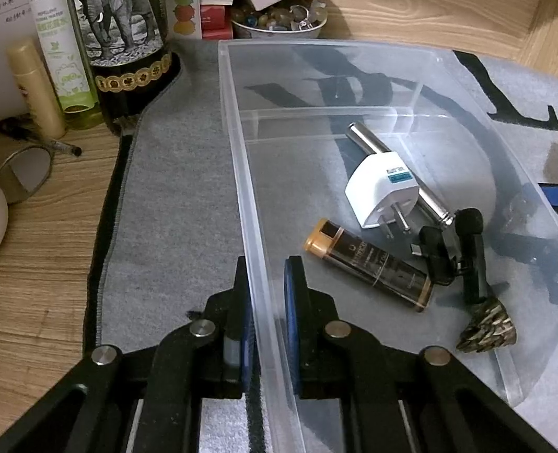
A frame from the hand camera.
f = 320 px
Between the green spray bottle @ [55, 15] and the spot at pixel [109, 237], what's the distance?
Answer:
17.4 centimetres
If I'm looking through this camera, how far away is the grey felt mat @ [178, 214]?
Answer:
19.8 centimetres
Measure the straight-line distance from the white plug adapter @ [382, 188] to the gold tube @ [34, 86].
Answer:
28.0 centimetres
camera to the green spray bottle @ [55, 15] distance pls
Answer:
15.7 centimetres
Looking at this photo, what's the depth of the black clip-like gadget @ [473, 255]?
Answer:
17.3 centimetres
